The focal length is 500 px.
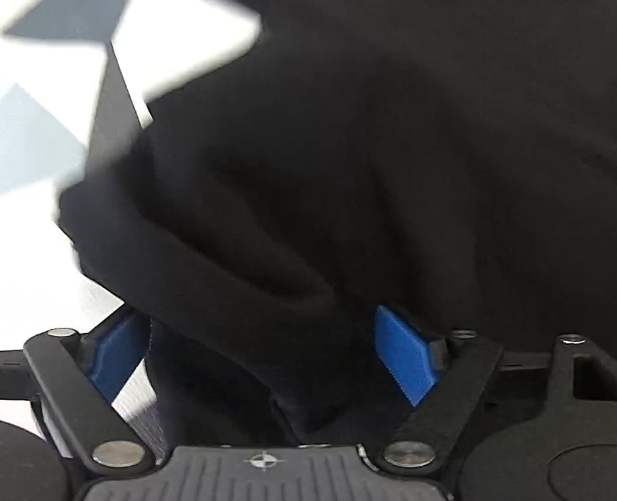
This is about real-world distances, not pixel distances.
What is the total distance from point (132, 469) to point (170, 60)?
0.918ft

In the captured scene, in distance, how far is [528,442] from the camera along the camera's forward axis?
0.210 ft

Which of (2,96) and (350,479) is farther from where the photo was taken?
(2,96)

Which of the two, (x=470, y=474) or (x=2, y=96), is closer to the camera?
(x=470, y=474)

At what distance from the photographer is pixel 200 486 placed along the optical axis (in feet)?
0.188

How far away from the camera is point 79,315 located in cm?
21.9

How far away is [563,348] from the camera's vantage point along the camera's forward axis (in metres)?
0.094

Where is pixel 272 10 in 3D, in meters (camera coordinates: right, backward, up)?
(-0.022, -0.305, 0.160)

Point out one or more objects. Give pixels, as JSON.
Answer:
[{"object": "black garment", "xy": [425, 96]}]

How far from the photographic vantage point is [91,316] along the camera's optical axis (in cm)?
21.9

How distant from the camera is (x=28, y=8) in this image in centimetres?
30.6

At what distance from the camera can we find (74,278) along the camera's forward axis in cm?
22.6

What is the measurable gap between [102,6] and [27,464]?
346 millimetres

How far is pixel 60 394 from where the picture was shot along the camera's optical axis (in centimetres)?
7.4

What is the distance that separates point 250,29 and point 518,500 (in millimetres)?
314

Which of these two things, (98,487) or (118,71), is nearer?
(98,487)

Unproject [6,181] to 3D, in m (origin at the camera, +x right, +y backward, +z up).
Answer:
(-0.172, -0.245, 0.036)

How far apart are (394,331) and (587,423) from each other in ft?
0.213
